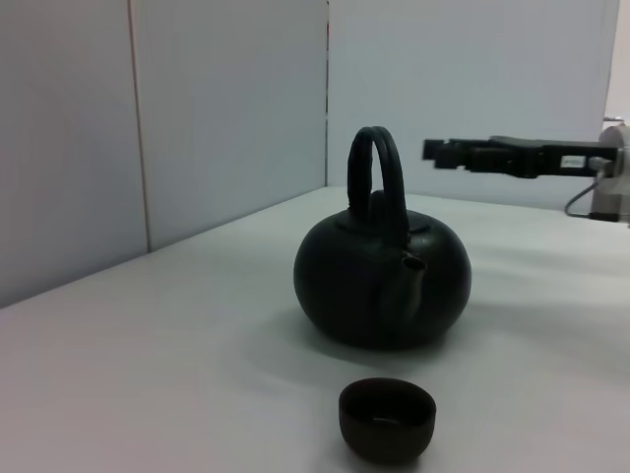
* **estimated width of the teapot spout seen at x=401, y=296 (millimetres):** 25
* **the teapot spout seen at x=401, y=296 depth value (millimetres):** 377
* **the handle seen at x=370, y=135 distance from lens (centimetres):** 41.3
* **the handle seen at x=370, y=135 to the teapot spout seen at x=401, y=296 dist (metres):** 0.114
